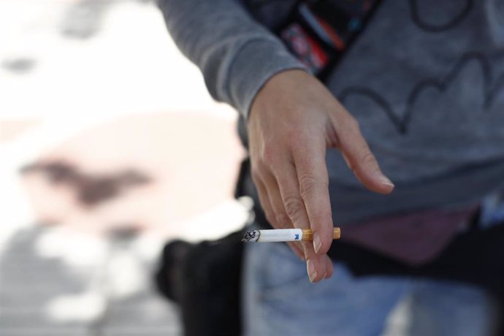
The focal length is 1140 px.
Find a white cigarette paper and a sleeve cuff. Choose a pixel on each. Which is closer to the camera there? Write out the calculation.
White cigarette paper: at (274, 235), depth ≈ 92.6 cm
Sleeve cuff: at (256, 70), depth ≈ 113.8 cm
Depths: 92.6 < 113.8
Closer to the camera: white cigarette paper
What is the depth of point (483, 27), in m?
1.249
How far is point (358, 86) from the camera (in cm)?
128.6
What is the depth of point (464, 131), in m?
1.311
